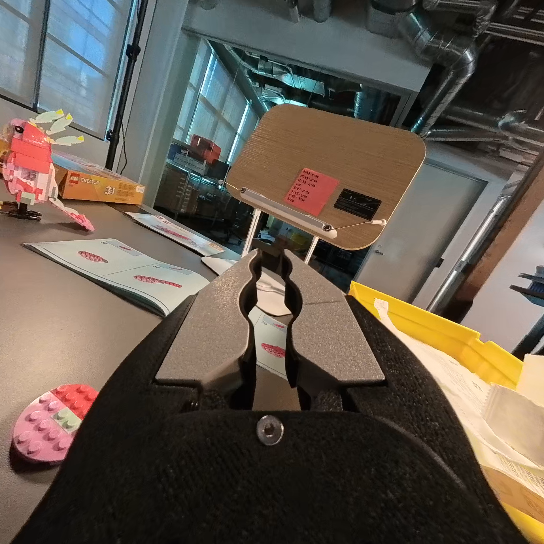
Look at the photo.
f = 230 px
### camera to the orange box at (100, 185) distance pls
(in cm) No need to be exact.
Estimated at 54 cm.

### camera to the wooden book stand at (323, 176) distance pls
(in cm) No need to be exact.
Estimated at 43 cm.

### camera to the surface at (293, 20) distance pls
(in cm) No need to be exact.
Estimated at 246 cm.

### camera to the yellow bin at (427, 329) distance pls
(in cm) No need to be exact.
Estimated at 38 cm.

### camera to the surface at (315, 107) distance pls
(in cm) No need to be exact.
Estimated at 409 cm.

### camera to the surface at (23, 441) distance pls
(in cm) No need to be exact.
Estimated at 11 cm.

